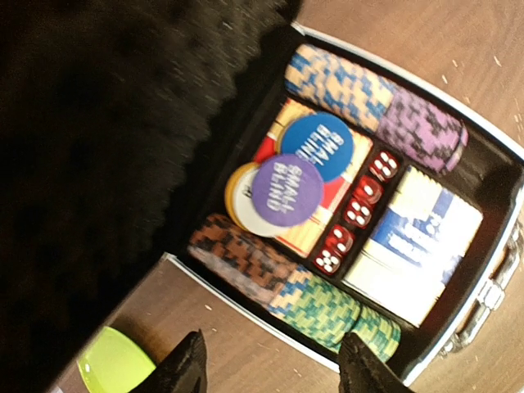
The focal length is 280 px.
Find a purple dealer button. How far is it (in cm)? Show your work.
Position in the image: (288, 183)
Edges: (270, 223), (303, 160)
Apparent size = sqrt((303 - 270)^2 + (223 - 160)^2) = 71 px
Actual size ≈ 4.5 cm
Distance = focal length * actual size / apparent size = 280 * 4.5 / 71 = 17.7 cm
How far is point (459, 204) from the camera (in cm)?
15.6
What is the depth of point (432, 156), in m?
0.152
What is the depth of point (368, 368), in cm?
6.6
